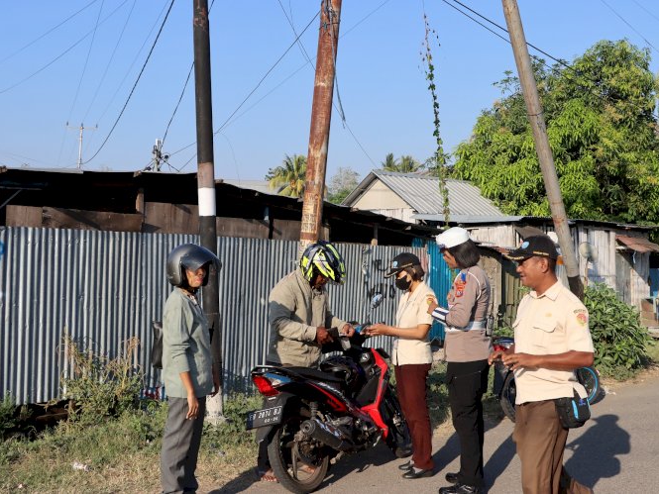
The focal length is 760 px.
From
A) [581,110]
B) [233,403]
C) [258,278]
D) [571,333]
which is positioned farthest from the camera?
[581,110]

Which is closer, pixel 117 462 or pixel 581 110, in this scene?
pixel 117 462

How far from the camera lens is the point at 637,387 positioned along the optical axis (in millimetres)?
11502

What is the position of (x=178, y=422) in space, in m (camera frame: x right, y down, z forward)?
(-0.99, 1.16, 5.03)

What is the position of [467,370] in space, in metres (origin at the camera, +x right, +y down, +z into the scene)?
(1.06, 0.95, 5.83)

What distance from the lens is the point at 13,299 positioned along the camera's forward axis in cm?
722

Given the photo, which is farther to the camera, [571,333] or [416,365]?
[416,365]

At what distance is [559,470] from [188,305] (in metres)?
2.53

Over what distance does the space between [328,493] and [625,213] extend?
22508mm

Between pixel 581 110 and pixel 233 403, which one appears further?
pixel 581 110

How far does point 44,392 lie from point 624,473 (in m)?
5.38

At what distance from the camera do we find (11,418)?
7.09 m

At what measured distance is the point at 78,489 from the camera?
5671 millimetres

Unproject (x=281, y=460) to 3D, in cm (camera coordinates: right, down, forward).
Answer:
(-35, 159, 566)

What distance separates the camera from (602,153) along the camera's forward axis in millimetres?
23356

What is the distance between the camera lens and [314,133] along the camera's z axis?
828 cm

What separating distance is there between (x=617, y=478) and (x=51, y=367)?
529 centimetres

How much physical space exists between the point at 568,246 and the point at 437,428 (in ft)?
14.3

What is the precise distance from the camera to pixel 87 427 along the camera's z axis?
24.2 ft

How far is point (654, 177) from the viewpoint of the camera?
2496cm

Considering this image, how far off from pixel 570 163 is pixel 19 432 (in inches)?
773

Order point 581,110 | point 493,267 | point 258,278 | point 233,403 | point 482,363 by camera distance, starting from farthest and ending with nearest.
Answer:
point 581,110 → point 493,267 → point 258,278 → point 233,403 → point 482,363

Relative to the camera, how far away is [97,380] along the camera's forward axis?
772 centimetres
